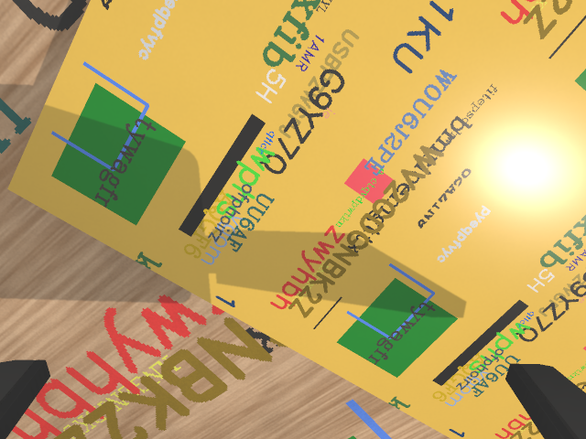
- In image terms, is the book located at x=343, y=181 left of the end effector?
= no
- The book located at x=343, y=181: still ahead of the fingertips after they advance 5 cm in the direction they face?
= no
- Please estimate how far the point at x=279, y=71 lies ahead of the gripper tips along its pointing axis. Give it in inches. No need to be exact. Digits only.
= 1
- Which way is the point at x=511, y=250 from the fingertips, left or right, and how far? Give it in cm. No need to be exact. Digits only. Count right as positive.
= 6
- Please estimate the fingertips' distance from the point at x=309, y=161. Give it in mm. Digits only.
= 50
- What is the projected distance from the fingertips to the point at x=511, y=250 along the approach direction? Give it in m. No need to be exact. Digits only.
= 0.02
